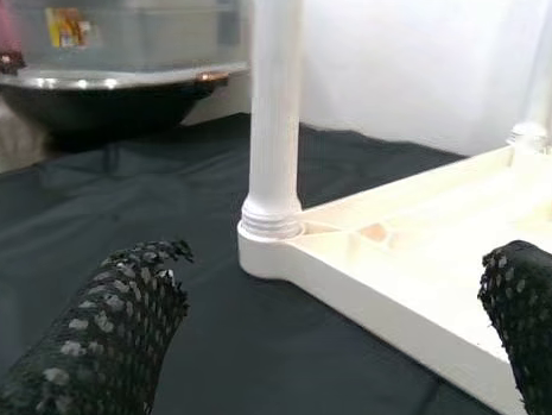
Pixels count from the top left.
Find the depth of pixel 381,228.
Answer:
about 38 cm
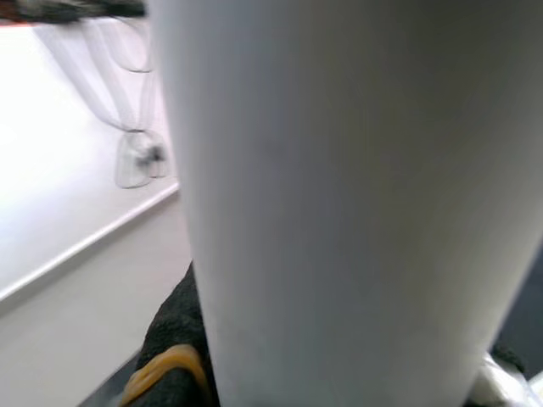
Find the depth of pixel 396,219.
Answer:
about 5 cm
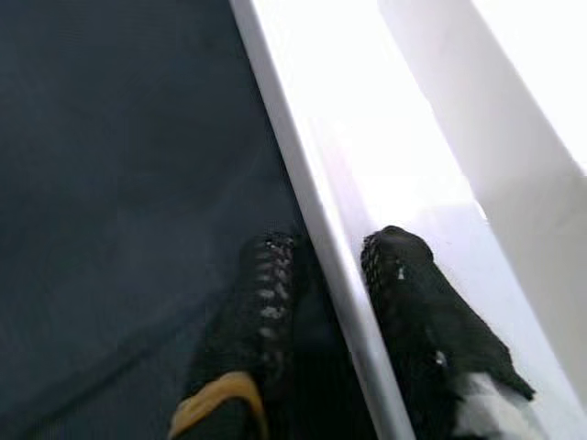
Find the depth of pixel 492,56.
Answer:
about 13 cm
